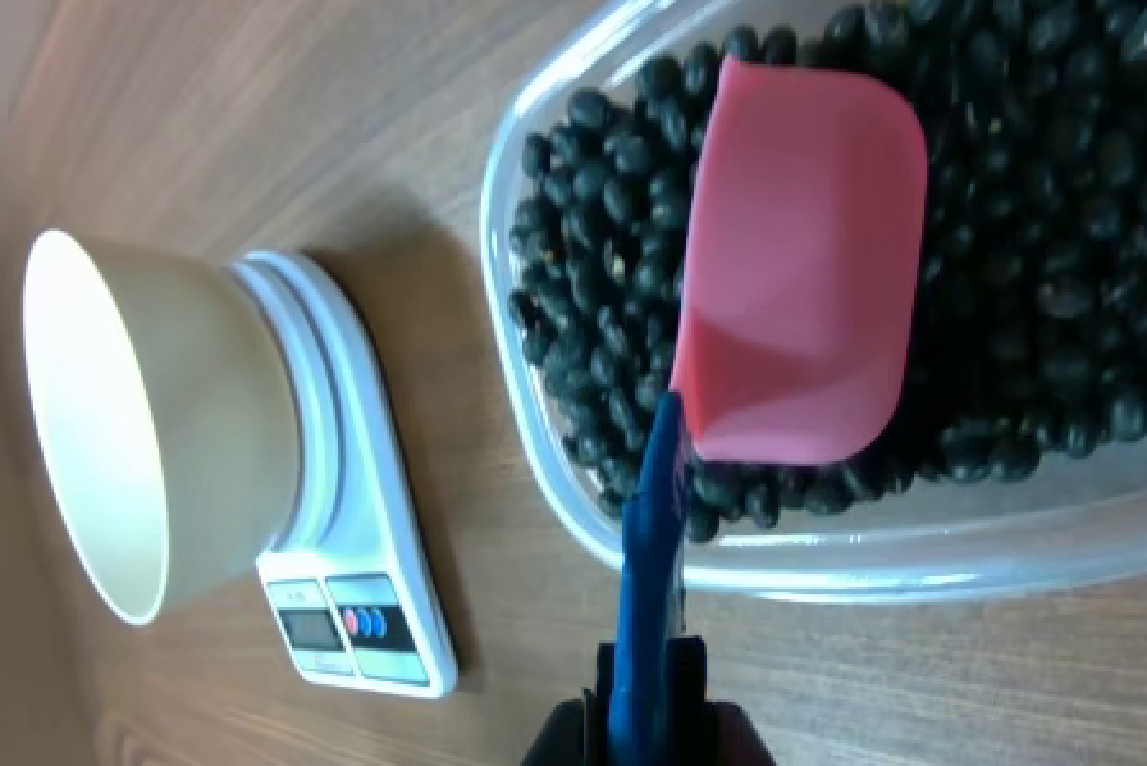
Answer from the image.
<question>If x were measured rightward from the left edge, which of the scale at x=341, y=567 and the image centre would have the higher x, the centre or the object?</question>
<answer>the centre</answer>
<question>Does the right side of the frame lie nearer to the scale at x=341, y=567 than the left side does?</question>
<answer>no</answer>
